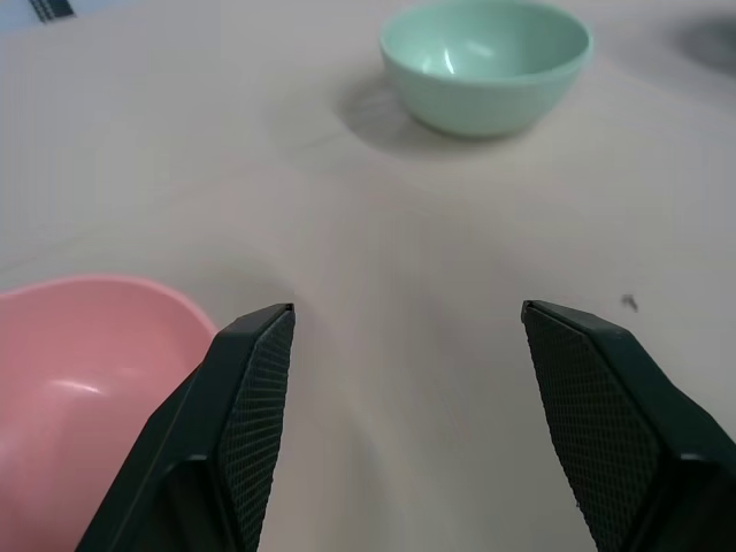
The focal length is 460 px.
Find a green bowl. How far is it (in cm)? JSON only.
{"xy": [487, 62], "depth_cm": 33.7}
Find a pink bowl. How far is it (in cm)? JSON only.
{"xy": [86, 396], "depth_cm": 19.0}
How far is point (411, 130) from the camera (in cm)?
31.5
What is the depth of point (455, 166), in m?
0.288
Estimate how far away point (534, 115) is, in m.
0.281
